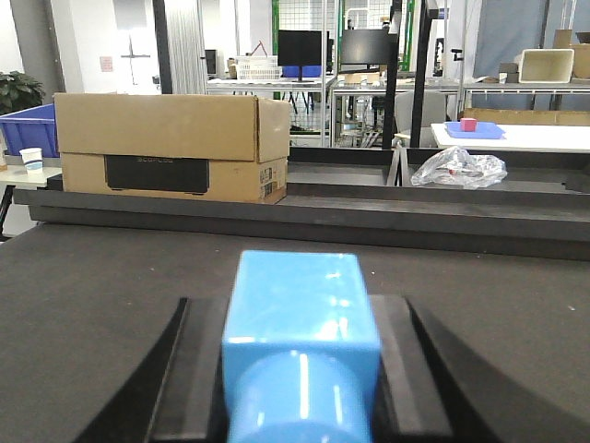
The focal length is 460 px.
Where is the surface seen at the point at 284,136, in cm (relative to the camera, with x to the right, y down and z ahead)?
(-2.2, -16.1, 105.2)

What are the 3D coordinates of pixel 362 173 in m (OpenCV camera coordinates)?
(0.236, -0.114, 1.568)

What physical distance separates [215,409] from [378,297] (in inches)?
1.90

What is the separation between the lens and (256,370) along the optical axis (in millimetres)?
82

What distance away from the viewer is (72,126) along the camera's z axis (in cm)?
99.3

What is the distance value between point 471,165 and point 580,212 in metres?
0.531

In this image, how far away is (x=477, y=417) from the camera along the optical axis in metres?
0.070

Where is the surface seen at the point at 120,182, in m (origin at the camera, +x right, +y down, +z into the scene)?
(-0.380, -0.052, 1.006)

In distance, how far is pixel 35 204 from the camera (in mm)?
1039

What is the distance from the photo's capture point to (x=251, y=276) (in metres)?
0.106

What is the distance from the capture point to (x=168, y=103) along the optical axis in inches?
36.78

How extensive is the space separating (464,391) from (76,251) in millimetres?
958

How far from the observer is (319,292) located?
100 mm

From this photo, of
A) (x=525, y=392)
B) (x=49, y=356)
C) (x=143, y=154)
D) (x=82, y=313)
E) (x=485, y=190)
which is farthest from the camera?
(x=485, y=190)

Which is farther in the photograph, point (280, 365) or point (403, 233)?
point (403, 233)

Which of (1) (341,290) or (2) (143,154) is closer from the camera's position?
(1) (341,290)

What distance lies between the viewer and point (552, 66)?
3.288 meters

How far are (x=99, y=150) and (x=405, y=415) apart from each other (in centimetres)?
102.7

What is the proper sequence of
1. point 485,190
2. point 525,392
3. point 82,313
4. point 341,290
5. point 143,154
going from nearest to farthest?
point 525,392
point 341,290
point 82,313
point 143,154
point 485,190

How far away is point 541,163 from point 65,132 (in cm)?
145.2

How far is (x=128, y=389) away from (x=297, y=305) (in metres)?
0.035

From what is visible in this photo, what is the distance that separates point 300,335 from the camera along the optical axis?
0.280 ft

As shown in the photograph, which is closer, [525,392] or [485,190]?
[525,392]
